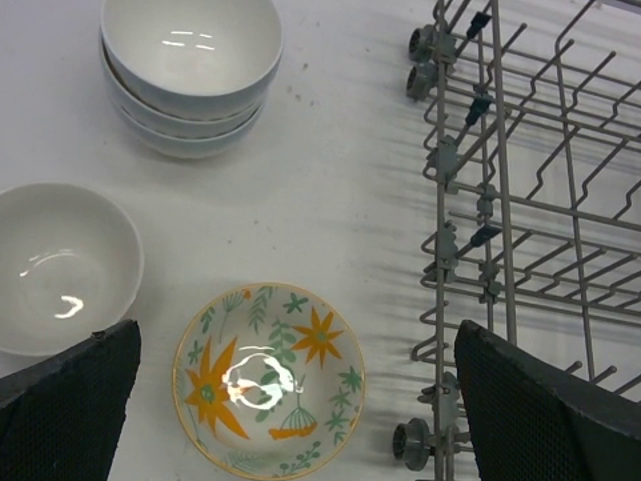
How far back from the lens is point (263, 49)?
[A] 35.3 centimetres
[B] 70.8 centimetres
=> [A]
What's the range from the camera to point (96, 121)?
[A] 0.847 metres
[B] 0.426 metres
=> [B]
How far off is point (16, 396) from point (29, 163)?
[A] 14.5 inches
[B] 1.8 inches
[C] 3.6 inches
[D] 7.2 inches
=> [A]
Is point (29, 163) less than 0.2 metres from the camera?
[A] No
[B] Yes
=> [A]
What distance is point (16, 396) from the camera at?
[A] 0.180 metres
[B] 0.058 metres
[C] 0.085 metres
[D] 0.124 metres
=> [C]
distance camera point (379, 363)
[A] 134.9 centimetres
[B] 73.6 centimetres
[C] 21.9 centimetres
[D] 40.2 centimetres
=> [D]
